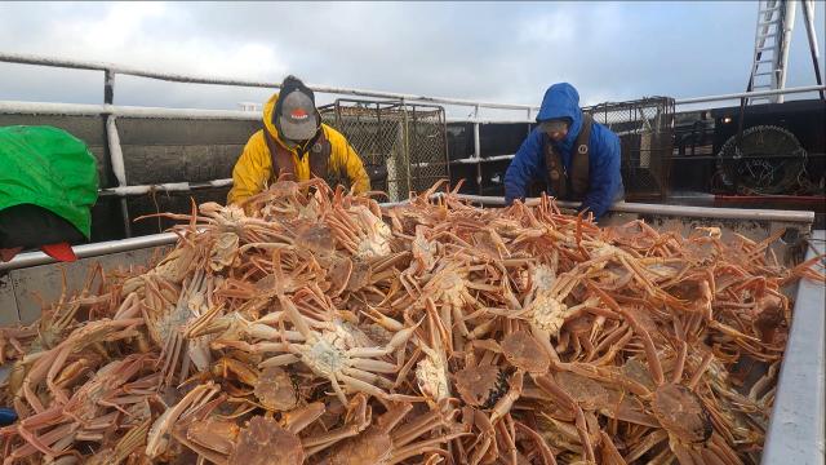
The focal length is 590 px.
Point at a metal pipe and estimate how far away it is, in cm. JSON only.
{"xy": [674, 209], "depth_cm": 273.7}
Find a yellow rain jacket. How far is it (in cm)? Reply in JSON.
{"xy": [262, 160], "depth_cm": 304.3}
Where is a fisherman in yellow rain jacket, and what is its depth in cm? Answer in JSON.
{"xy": [296, 147], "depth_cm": 303.6}
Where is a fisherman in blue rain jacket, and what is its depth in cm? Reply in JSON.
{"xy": [568, 155], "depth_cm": 334.0}
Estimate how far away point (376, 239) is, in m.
1.823
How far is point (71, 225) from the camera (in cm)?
183.8
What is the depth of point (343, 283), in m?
1.658
